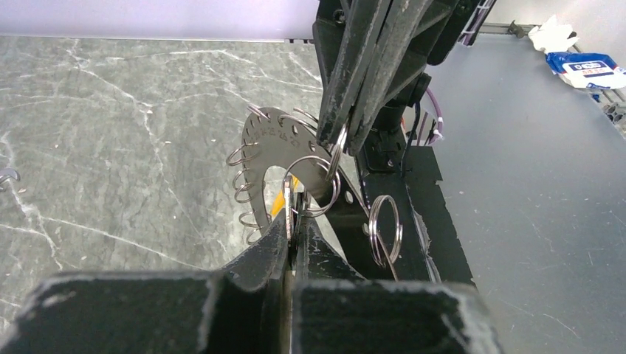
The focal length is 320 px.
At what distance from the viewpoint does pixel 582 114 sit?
0.595m

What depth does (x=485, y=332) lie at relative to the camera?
0.100 feet

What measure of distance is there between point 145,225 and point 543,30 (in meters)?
0.888

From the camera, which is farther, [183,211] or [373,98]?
[183,211]

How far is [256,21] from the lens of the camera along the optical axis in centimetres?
65.9

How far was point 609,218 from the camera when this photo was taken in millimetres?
465

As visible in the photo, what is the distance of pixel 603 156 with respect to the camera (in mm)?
536

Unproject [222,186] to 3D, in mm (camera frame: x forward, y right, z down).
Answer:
(440, -124, 11)

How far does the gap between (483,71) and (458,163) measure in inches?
10.72

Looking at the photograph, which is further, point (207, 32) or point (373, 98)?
point (207, 32)

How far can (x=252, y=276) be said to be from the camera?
2.91 inches

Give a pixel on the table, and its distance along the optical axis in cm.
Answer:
[111,147], 46.0 cm

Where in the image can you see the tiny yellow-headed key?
(286, 196)

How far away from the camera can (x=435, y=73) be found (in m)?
0.622

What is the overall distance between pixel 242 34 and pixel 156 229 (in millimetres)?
469

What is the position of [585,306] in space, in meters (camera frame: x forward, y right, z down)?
(0.389, 0.337, 0.157)

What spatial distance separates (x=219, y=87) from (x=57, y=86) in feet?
0.858

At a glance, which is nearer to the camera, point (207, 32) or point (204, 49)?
point (204, 49)

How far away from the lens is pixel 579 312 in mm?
383
